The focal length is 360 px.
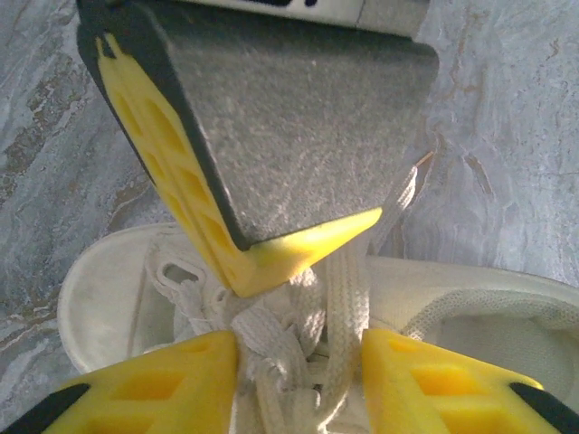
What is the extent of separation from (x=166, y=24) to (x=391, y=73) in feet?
0.133

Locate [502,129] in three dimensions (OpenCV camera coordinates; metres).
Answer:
(0.116, -0.049, 0.196)

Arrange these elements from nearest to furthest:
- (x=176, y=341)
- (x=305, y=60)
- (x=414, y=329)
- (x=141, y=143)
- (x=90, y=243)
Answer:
(x=305, y=60), (x=141, y=143), (x=414, y=329), (x=176, y=341), (x=90, y=243)

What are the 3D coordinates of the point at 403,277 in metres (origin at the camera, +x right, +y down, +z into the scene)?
(0.034, 0.019, 0.112)

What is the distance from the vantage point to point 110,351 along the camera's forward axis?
5.85 inches

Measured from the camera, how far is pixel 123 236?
0.159 meters

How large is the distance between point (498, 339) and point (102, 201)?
225mm

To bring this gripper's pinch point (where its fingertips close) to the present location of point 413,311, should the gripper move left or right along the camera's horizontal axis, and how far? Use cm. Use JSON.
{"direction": "right", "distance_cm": 3.4}

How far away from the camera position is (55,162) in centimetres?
24.0

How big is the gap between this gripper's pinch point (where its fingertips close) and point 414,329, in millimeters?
35

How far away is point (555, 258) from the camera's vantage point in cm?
17.5

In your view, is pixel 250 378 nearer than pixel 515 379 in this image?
No

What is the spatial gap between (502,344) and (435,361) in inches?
2.11

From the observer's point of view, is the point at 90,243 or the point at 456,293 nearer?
the point at 456,293

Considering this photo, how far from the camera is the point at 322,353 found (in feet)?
0.316

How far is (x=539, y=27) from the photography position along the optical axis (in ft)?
0.685

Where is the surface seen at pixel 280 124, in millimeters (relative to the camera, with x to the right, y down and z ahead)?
(-2, -14, 53)

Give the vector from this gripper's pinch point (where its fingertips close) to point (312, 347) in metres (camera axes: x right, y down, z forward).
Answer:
(0.004, 0.000, 0.004)

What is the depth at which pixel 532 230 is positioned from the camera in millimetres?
180

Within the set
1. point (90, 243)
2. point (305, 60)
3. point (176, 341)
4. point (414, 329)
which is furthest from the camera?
point (90, 243)

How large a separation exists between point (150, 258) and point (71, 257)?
101 mm

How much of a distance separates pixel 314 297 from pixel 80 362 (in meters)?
0.116

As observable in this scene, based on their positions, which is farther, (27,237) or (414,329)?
(27,237)

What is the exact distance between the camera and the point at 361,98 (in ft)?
0.201

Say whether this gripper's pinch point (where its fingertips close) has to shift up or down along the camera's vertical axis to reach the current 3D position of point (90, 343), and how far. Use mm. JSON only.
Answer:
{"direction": "down", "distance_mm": 19}

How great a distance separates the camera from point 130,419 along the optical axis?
0.192ft
